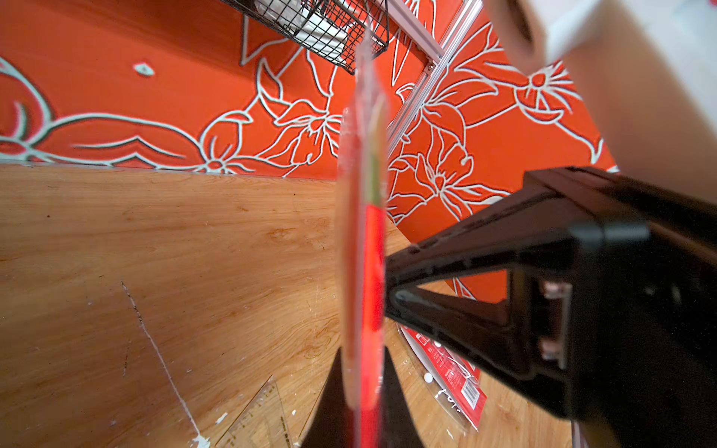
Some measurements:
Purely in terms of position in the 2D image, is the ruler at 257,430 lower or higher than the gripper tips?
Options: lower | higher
lower
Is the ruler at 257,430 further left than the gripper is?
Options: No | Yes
Yes
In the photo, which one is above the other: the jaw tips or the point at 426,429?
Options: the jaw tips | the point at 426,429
the jaw tips
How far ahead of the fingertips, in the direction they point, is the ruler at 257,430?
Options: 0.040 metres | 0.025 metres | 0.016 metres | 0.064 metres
0.064 metres
